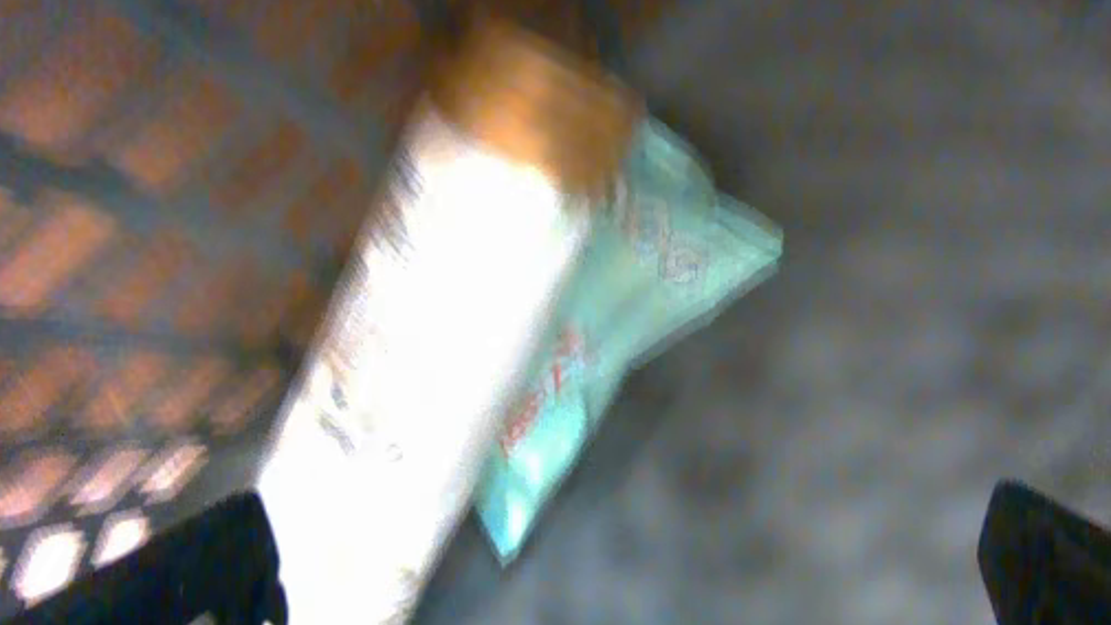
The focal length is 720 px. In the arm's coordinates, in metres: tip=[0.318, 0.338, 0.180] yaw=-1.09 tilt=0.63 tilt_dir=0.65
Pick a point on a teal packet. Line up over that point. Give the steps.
Teal packet: pixel (683, 251)
Where the gripper would land: (683, 446)
Error right in the image ≈ 0.000 m
Error up in the image ≈ 0.065 m
Image right, in the arm's axes = (cos(yaw), sin(yaw)) = (cos(-1.09), sin(-1.09)) = (0.462, -0.887)
Image up, in the arm's axes = (-sin(yaw), cos(yaw)) = (0.887, 0.462)
Move = error right · image right + error up · image up = 0.000 · (0.462, -0.887) + 0.065 · (0.887, 0.462) = (0.058, 0.030) m
Goal = tip + move = (0.318, 0.338) + (0.058, 0.030) = (0.376, 0.368) m
Length of the move = √(0.058² + 0.030²) = 0.065 m
Lined up to begin with (within 0.02 m)? 0.065 ≥ 0.02, so no
